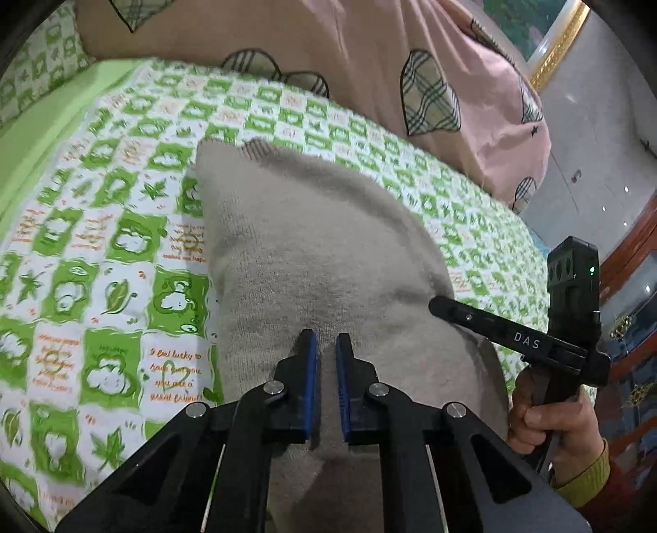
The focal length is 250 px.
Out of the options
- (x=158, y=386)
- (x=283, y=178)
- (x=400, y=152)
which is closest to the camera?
(x=158, y=386)

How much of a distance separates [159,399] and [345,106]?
503 millimetres

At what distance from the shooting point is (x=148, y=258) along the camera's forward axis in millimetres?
140

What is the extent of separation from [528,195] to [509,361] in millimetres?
738

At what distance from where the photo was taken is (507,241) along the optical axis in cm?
47.3

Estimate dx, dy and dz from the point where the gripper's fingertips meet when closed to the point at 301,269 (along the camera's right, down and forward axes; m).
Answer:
(-0.011, -0.038, -0.006)

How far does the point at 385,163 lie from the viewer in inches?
15.04

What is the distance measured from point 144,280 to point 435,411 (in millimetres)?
167

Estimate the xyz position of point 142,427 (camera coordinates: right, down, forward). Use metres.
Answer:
(-0.092, 0.078, 0.087)

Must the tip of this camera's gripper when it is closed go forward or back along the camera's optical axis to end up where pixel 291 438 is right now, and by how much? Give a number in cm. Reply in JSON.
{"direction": "back", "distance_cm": 6.9}

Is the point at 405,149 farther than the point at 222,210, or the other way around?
the point at 405,149

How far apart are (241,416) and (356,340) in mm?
77

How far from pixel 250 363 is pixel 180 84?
0.385 meters

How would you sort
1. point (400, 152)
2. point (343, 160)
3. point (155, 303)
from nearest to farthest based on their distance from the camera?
point (155, 303) < point (343, 160) < point (400, 152)

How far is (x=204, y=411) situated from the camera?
63mm

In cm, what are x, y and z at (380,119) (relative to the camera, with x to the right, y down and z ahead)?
(11.4, -31.5, 43.1)

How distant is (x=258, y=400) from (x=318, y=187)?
0.160 m

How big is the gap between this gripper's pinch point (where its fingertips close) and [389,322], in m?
0.041

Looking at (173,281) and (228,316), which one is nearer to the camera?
(228,316)

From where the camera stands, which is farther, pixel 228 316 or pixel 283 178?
pixel 283 178

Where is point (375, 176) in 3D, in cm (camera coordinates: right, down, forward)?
(7.3, -13.9, 33.2)

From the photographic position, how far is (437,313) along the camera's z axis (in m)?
0.181

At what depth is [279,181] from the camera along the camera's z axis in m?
0.173

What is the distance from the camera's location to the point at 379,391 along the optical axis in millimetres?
73

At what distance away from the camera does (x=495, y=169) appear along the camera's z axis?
56.9 cm

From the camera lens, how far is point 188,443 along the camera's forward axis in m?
0.050

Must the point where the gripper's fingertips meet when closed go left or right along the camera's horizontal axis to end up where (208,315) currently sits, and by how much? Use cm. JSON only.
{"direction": "left", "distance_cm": 7.0}
